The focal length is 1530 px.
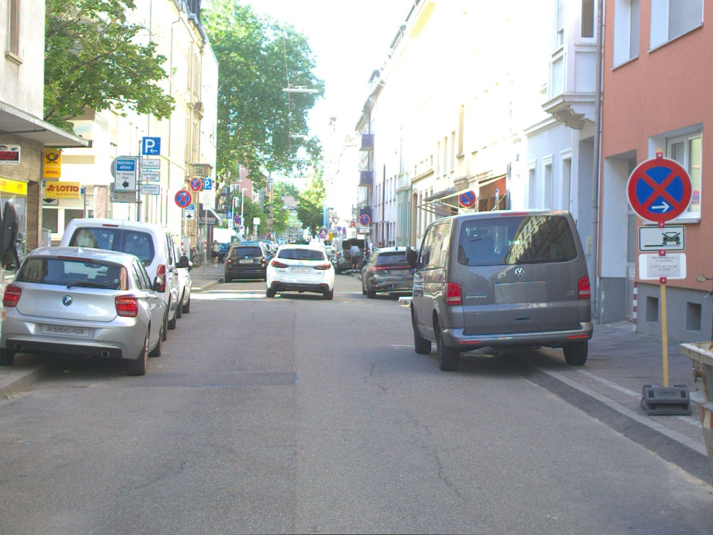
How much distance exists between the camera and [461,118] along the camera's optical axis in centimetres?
5838

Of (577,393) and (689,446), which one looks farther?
(577,393)

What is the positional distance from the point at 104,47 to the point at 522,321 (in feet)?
74.9

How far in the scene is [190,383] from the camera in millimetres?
16837

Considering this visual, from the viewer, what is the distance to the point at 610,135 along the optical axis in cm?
2831

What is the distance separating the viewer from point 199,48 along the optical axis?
7627cm

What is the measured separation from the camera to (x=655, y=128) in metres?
25.2

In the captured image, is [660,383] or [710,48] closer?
[660,383]

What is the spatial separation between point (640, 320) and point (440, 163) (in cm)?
4165

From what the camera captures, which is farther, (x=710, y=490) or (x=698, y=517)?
(x=710, y=490)

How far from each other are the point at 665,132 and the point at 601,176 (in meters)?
6.55

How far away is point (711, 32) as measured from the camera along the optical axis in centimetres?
2188

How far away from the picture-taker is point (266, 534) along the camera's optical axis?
804cm

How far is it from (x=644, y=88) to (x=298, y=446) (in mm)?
16141

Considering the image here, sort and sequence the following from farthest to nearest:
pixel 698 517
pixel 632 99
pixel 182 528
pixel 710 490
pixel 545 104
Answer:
1. pixel 545 104
2. pixel 632 99
3. pixel 710 490
4. pixel 698 517
5. pixel 182 528

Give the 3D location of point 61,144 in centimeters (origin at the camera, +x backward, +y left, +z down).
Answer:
(-3642, 704, -292)

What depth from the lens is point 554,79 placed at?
120ft

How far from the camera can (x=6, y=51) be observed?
29.8 m

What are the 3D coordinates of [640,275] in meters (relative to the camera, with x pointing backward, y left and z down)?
(-28.23, -5.24, 0.15)

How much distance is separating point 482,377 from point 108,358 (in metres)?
4.45

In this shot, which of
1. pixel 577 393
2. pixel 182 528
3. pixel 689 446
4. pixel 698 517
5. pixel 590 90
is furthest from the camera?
pixel 590 90

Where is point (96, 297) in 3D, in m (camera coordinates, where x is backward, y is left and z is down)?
(-17.07, 2.91, 0.33)

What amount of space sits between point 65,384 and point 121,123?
3147cm
